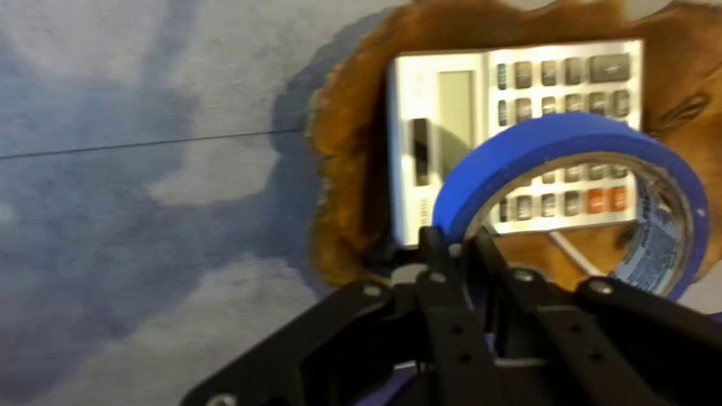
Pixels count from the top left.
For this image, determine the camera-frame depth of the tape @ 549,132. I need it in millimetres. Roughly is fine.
Approx. 150 millimeters
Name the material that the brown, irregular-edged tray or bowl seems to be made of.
Wood
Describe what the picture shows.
A black robotic gripper holds a roll of blue tape above a brown wooden bowl or tray containing a light-coloured calculator, on a grey surface.
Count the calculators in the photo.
One calculator
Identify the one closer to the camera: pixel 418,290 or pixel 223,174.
Pixel 418,290
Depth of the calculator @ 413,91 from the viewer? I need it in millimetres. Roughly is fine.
Approx. 237 millimeters
